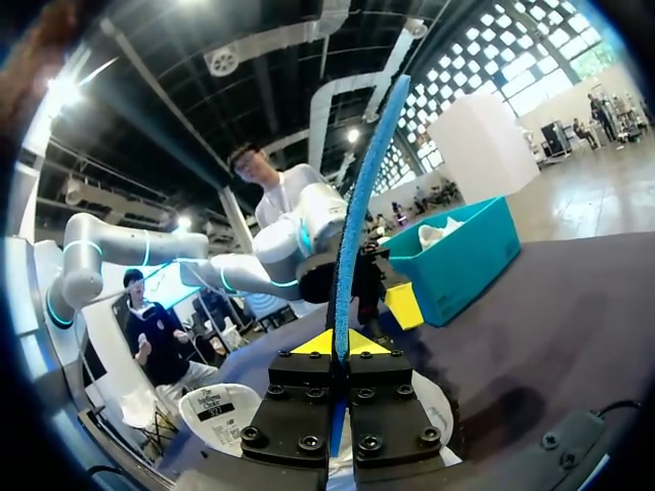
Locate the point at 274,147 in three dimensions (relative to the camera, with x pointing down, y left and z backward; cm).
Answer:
(-321.6, 207.9, -590.8)

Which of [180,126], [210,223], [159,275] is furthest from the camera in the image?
[210,223]

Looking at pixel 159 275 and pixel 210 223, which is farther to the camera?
pixel 210 223

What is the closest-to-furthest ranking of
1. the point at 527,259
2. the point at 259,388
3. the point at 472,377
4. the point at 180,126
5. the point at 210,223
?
1. the point at 472,377
2. the point at 527,259
3. the point at 259,388
4. the point at 180,126
5. the point at 210,223

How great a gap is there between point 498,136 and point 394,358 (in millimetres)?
6145

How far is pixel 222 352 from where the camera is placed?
119.63 inches

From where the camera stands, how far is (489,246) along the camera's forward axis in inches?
14.01

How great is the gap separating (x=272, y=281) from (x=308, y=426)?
399 millimetres

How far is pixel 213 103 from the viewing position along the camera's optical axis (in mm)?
3405

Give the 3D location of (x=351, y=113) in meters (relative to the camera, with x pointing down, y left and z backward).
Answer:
(-4.612, -0.321, -6.114)

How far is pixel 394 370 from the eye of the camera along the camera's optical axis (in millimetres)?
72

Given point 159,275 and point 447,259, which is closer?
point 447,259

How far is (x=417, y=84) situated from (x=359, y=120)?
2.460 metres

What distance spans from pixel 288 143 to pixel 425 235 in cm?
658.5

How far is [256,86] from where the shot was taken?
359.9 cm

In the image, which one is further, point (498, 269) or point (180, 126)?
point (180, 126)

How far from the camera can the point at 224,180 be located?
19.157 feet

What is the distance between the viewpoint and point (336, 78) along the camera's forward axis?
4.213 meters

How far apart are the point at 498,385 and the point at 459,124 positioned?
6.230 m

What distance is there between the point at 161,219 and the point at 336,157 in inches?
263.06

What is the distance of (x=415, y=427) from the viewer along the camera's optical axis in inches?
1.92

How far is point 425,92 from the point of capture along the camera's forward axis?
5159 mm

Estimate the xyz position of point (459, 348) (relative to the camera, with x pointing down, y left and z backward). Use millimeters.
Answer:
(140, -169, -256)
